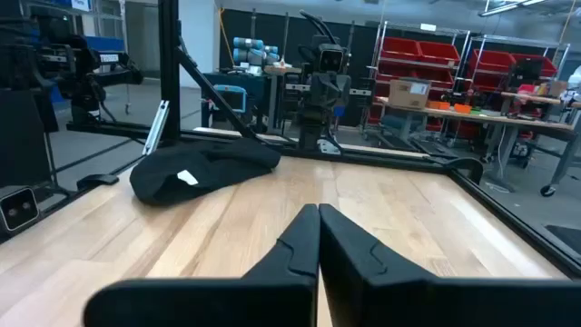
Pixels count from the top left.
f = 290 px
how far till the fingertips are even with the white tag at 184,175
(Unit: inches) 14.6 in.
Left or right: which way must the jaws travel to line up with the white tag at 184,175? Left.
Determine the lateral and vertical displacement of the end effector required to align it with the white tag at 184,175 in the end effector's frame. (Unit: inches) Left: 7.8 in; down: 5.4 in.
